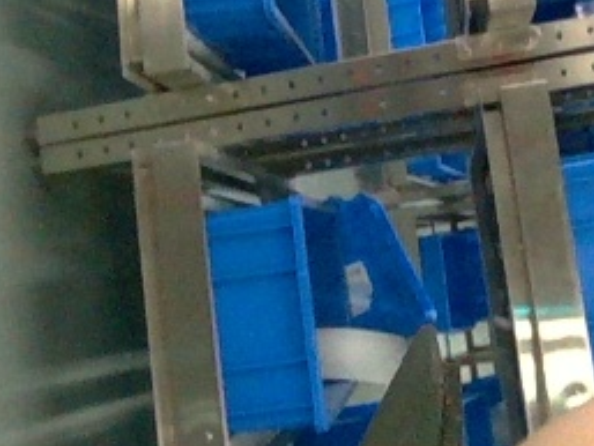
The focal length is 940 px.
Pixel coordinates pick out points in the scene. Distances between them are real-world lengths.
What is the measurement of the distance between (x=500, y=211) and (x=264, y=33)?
0.518 metres

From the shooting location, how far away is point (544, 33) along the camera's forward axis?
141.7cm

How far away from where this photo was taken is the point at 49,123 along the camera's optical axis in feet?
5.619

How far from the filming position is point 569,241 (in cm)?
131.3

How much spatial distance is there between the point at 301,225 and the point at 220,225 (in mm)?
124

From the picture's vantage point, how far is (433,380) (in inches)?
3.56

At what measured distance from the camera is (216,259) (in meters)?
1.499

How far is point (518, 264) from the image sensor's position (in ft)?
4.370

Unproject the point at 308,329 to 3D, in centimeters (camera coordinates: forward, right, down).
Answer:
(143.6, 2.2, 15.8)

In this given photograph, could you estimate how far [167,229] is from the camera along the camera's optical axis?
1.501 meters

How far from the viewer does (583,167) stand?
1.335 m

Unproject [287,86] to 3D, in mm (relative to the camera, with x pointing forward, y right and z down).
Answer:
(1559, -13, -231)

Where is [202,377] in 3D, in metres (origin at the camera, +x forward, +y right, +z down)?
(1.459, -0.136, 0.229)

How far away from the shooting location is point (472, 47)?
4.798 feet
